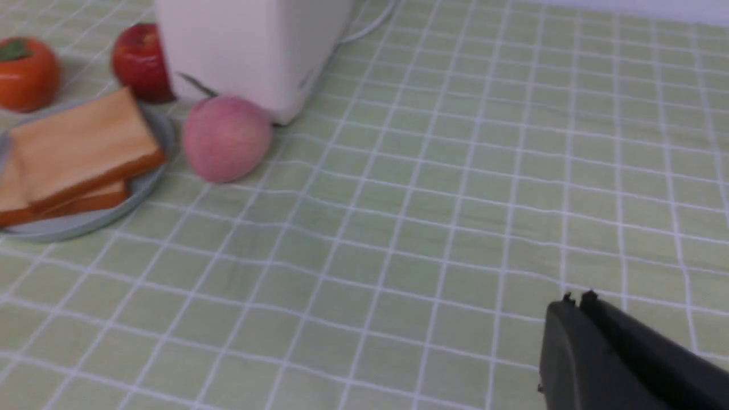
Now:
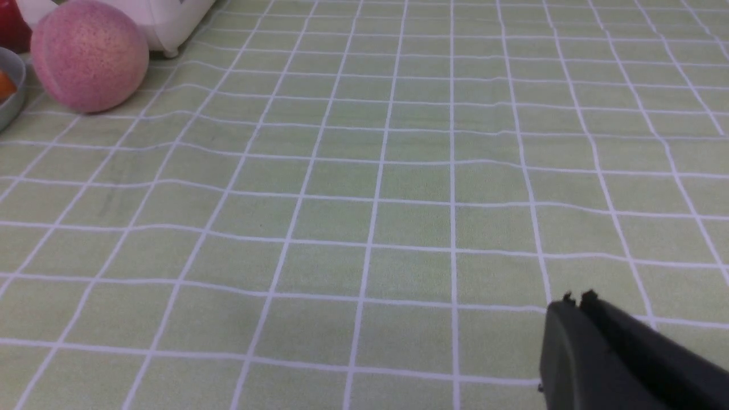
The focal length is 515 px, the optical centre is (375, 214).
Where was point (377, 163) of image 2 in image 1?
[441, 262]
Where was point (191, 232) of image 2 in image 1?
[294, 316]
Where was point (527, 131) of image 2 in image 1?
[571, 245]
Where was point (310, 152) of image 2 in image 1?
[389, 244]
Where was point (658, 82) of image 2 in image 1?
[704, 202]
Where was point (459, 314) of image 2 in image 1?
out of view
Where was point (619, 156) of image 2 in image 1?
[650, 283]
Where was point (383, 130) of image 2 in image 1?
[450, 227]
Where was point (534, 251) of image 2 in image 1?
hidden
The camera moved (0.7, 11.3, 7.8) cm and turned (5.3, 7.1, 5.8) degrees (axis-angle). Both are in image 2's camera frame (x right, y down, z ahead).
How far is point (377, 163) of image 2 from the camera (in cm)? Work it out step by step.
Match in image 1: (441, 262)
Lens distortion: small
With the camera's turn undone = (441, 262) rotated by (-5.3, -7.1, -5.8) degrees = (384, 306)
Shift in y = 306 - 163 = 143 px
Pixels from centre = 306 - 214 = 92 px
Depth = (focal length * move down - pixels from centre * move ahead) / shift = (515 * 11.3 - 92 * 7.8) / 143 = (5819.5 - 717.6) / 143 = 5101.9 / 143 = 35.7 cm
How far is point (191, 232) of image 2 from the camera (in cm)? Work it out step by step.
Match in image 1: (294, 316)
Lens distortion: small
With the camera's turn undone = (294, 316) rotated by (-5.3, -7.1, -5.8) degrees = (238, 382)
Shift in y = 382 - 232 = 150 px
Pixels from centre = 382 - 214 = 168 px
Depth = (focal length * move down - pixels from centre * move ahead) / shift = (515 * 11.3 - 168 * 7.8) / 150 = (5819.5 - 1310.4) / 150 = 4509.1 / 150 = 30.1 cm
